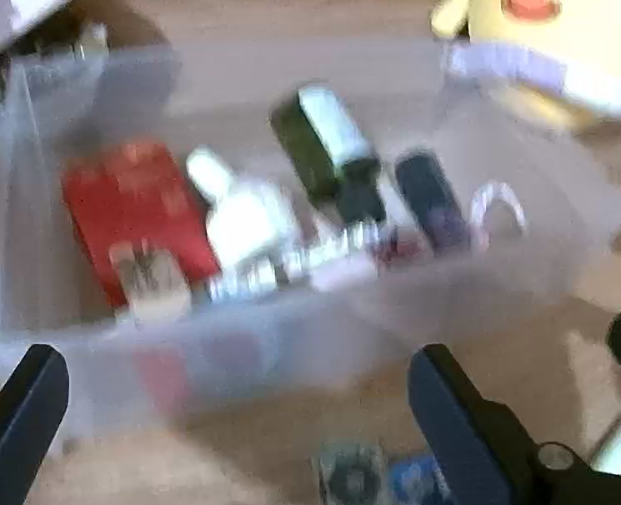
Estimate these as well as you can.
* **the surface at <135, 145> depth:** 0.242 m
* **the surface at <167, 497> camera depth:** 0.165 m
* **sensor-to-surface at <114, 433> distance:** 0.176 m
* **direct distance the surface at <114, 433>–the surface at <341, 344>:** 0.092 m
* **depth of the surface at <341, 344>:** 0.177 m
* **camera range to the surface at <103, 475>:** 0.165 m
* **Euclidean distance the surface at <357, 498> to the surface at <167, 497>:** 0.067 m
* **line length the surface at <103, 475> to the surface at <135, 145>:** 0.158 m
